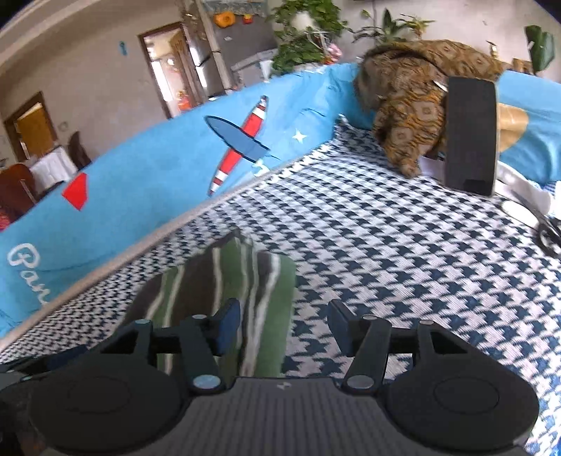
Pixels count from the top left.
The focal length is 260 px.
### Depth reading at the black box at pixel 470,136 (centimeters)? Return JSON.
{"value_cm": 25.3}

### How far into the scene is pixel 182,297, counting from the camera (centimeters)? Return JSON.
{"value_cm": 21.5}

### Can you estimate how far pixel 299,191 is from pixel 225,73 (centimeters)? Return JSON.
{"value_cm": 192.3}

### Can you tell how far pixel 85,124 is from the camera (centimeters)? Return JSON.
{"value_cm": 267.0}

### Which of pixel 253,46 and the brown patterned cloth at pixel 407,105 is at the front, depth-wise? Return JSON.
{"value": "brown patterned cloth at pixel 407,105"}

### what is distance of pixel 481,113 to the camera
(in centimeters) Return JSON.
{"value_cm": 23.1}

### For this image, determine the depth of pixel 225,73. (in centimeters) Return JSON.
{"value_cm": 173.7}

